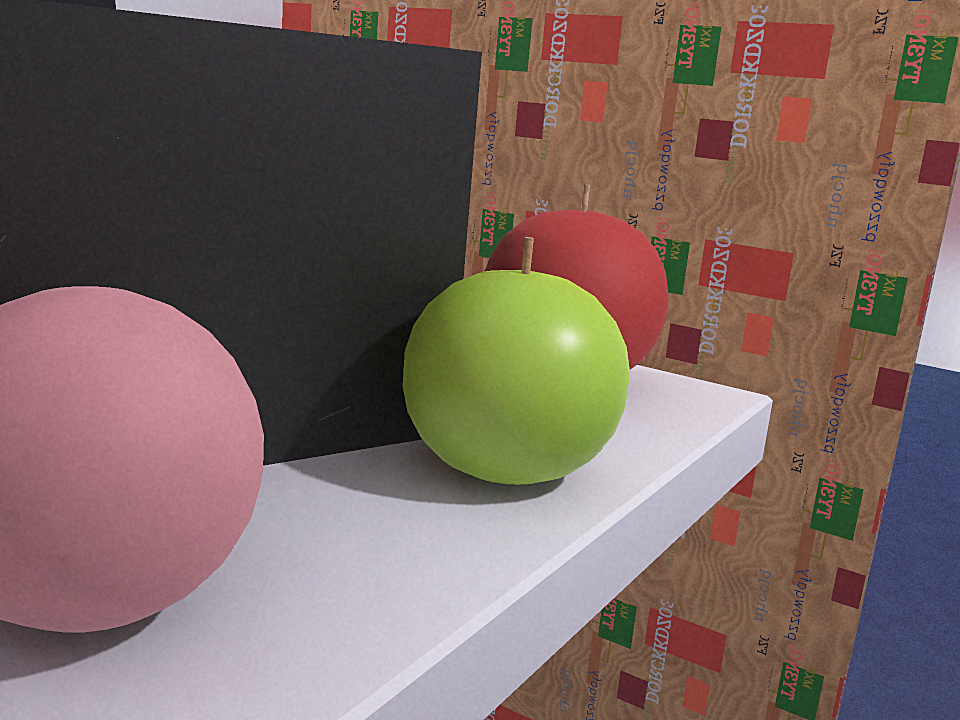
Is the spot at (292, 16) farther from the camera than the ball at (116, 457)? yes
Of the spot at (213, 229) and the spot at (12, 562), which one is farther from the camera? spot at (213, 229)
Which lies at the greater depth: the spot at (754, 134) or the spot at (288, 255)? spot at (754, 134)
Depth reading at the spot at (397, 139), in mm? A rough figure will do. 273
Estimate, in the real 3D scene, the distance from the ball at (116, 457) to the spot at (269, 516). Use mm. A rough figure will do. 89
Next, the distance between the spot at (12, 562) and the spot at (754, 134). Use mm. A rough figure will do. 656
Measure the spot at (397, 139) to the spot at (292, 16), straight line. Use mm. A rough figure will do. 727
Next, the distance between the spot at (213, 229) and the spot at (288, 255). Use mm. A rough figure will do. 23
